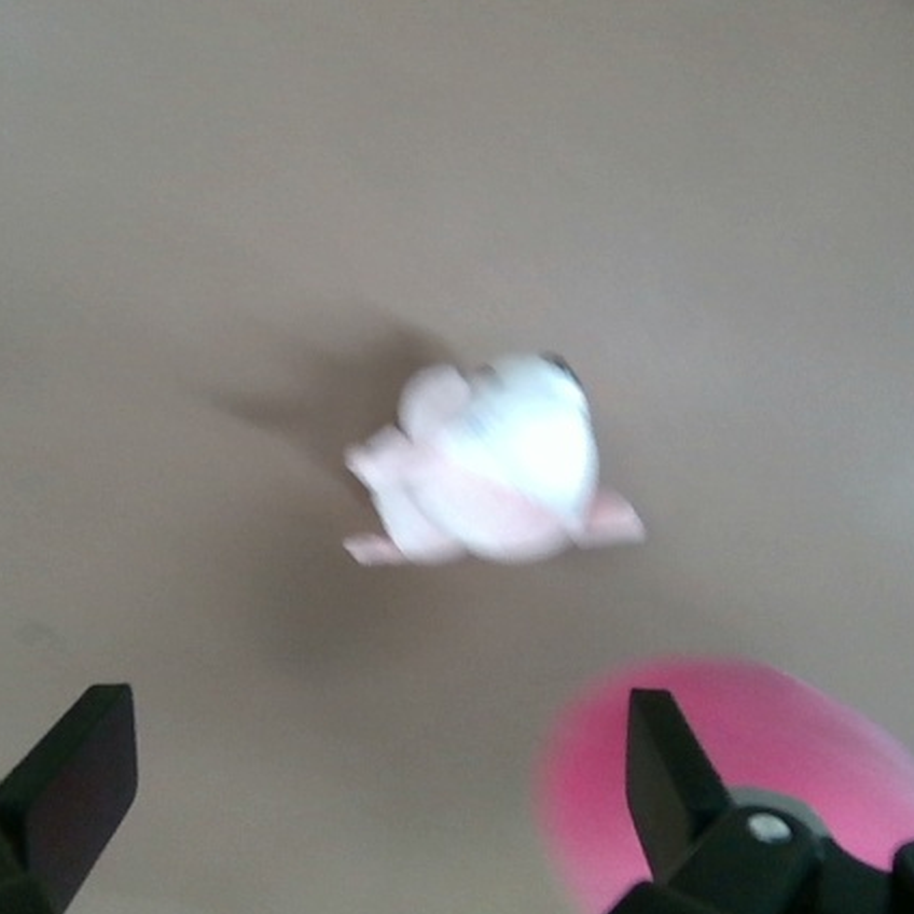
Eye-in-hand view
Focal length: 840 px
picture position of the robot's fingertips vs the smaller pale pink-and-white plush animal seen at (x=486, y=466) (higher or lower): Lower.
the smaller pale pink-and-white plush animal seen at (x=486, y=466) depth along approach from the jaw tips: 26.0 cm.
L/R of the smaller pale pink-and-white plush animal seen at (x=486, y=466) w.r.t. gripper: Right.
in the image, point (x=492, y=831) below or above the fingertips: Below.
